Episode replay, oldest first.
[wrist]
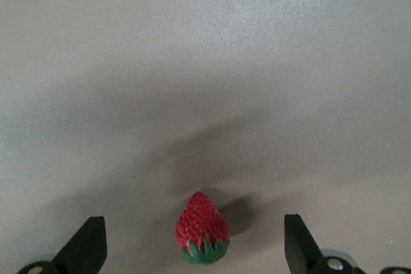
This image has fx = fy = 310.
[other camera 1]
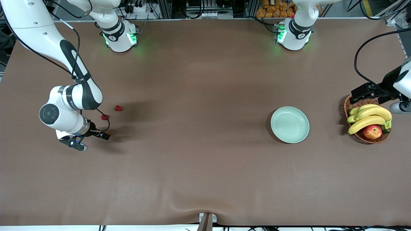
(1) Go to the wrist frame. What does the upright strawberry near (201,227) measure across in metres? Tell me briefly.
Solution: About 0.031 meters across.
